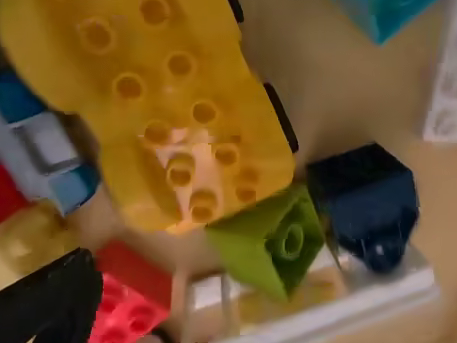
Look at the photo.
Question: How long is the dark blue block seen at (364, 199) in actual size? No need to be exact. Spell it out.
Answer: fifty millimetres

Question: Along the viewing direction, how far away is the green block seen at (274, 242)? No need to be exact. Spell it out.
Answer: one hundred forty-seven millimetres

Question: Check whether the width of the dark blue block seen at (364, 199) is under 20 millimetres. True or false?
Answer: false

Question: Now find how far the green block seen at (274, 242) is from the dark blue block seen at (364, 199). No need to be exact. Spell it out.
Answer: thirty-seven millimetres

